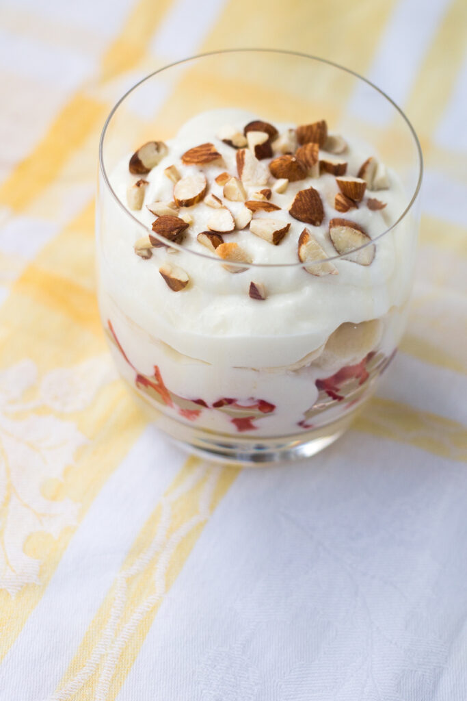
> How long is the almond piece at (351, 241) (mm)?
14 millimeters
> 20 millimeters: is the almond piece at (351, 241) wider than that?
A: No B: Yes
A
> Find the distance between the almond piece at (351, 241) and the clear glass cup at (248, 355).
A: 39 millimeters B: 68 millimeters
A
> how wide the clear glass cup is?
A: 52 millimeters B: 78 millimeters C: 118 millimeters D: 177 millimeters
B
